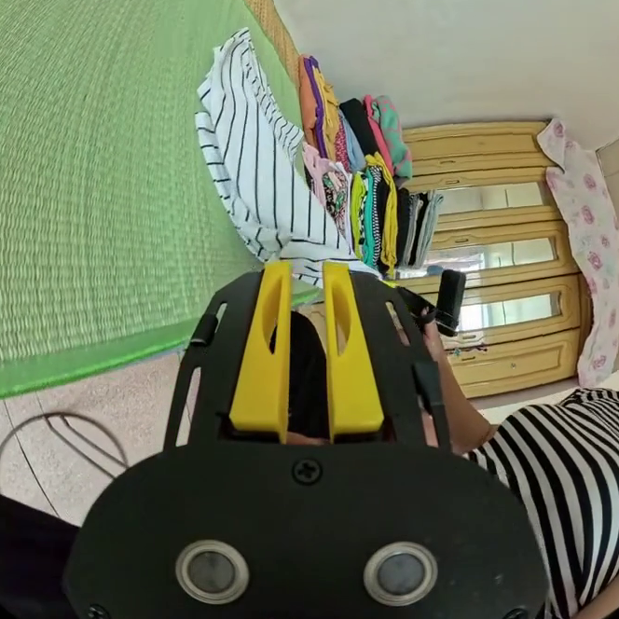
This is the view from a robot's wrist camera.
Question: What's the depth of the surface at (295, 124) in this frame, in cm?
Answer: 77.1

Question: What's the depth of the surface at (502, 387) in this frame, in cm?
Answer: 178.0

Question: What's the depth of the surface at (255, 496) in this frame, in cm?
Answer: 4.8

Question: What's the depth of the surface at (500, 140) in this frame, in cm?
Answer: 144.9

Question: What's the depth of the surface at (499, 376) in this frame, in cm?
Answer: 177.6

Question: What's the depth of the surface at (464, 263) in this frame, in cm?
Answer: 171.7

